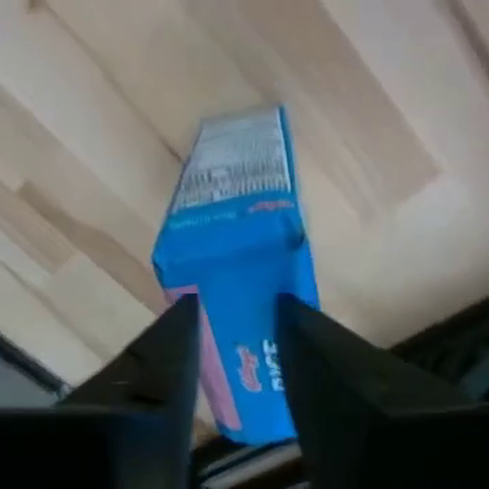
**Question:** Operator here: in the gripper camera, should I jog up or down to aim at the blue box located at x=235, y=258?
**Answer:** up

